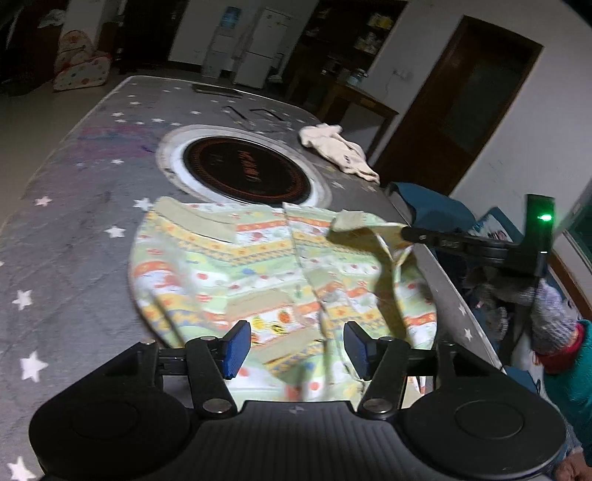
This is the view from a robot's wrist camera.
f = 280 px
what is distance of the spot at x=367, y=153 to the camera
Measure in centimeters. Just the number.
262.2
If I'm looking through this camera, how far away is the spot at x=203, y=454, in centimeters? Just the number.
4.2
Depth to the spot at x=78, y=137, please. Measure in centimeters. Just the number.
32.6
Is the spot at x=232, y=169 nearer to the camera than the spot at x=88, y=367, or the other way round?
spot at x=88, y=367
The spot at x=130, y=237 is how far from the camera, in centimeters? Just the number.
25.2
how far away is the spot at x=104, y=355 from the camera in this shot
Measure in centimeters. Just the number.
16.4
